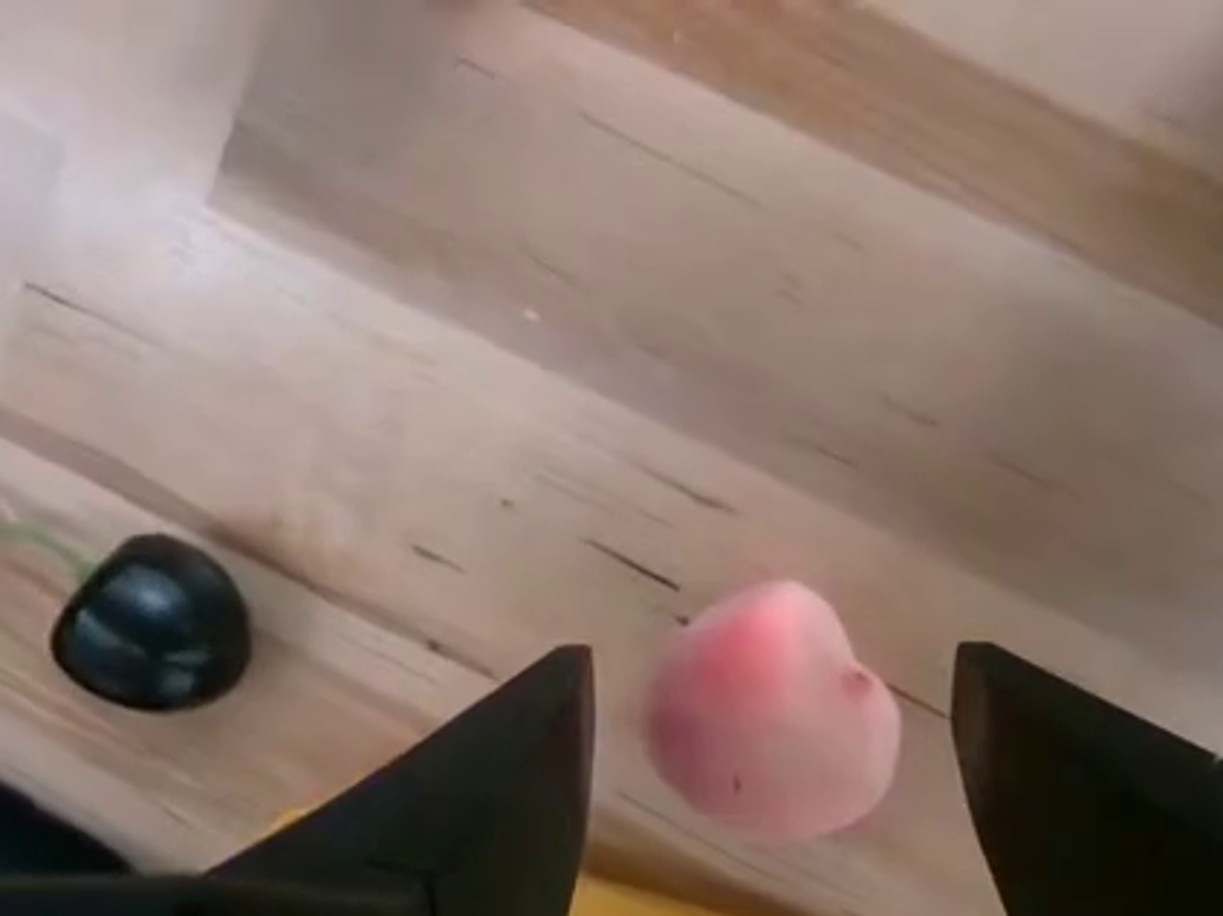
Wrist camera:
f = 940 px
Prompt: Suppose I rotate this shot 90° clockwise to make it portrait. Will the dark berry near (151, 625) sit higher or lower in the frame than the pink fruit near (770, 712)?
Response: higher

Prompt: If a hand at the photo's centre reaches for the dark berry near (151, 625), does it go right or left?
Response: left

